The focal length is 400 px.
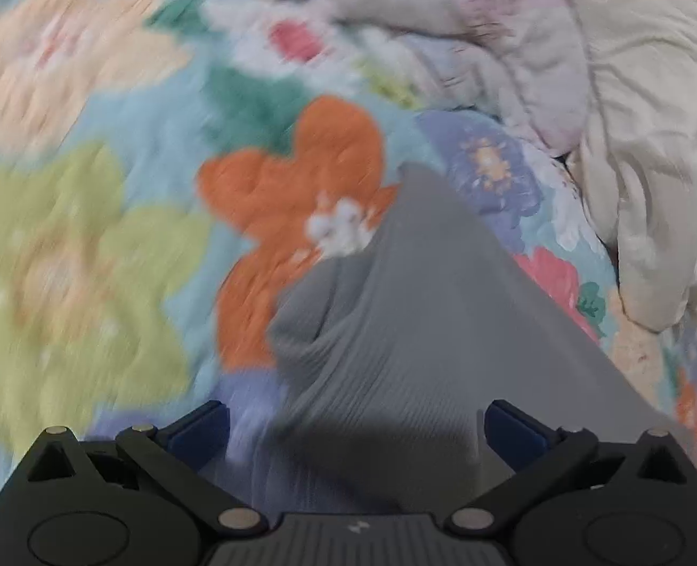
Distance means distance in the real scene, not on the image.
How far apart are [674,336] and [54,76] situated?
0.744 metres

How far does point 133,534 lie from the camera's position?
49mm

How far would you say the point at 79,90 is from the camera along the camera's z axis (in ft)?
0.504

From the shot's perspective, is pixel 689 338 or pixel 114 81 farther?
pixel 689 338

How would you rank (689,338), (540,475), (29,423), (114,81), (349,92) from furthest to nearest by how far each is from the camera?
(689,338) → (349,92) → (114,81) → (29,423) → (540,475)

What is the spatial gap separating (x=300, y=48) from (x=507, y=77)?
22.9 cm

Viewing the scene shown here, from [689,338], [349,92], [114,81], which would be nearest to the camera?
[114,81]

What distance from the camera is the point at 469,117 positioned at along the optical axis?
33.7 centimetres

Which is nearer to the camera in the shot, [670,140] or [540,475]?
[540,475]

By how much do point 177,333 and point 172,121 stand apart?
0.108 meters

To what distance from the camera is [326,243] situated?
0.195 metres

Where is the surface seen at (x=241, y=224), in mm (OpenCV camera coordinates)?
(-48, -26, 174)

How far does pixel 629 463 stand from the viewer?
6.6 centimetres

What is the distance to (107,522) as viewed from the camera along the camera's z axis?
1.97 inches

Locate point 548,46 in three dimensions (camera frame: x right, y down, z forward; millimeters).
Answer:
(213, -263, 339)

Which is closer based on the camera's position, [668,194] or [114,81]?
[114,81]

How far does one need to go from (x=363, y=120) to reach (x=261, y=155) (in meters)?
0.077

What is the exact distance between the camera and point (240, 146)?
0.618 ft

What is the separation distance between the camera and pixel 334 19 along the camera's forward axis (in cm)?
30.1

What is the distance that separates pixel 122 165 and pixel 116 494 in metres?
0.145

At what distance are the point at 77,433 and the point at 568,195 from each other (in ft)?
1.475

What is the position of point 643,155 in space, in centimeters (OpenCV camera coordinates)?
(29.8, -13.7, 31.0)

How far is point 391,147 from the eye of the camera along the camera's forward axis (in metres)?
0.245
